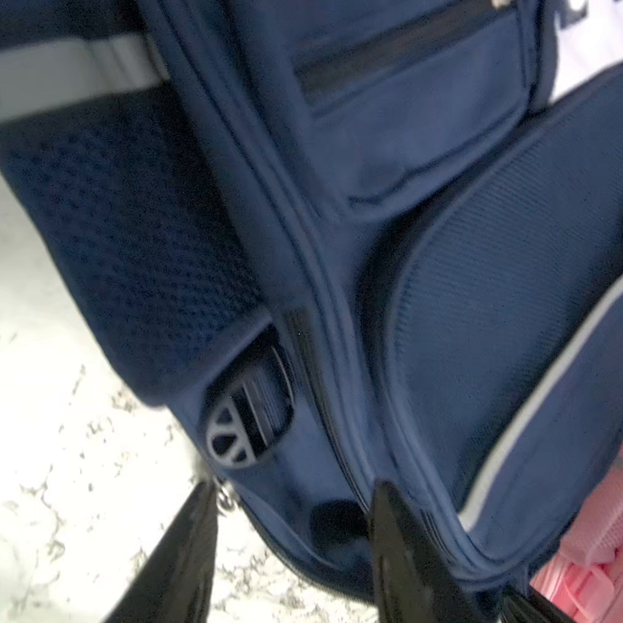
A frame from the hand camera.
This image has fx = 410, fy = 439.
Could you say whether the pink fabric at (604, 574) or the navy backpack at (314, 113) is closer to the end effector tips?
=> My pick is the navy backpack.
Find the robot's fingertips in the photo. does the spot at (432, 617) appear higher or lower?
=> The spot at (432, 617) is lower in the photo.
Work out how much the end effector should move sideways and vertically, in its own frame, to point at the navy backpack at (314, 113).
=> Go 0.7 cm right and 7.4 cm up.
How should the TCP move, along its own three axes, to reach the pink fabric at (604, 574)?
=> Shift 25.3 cm right, 26.1 cm down and 12.1 cm forward.
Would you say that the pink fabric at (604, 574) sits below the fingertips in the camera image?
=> Yes.
